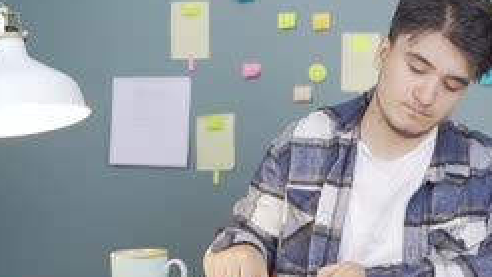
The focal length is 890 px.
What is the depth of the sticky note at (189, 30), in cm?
246.1
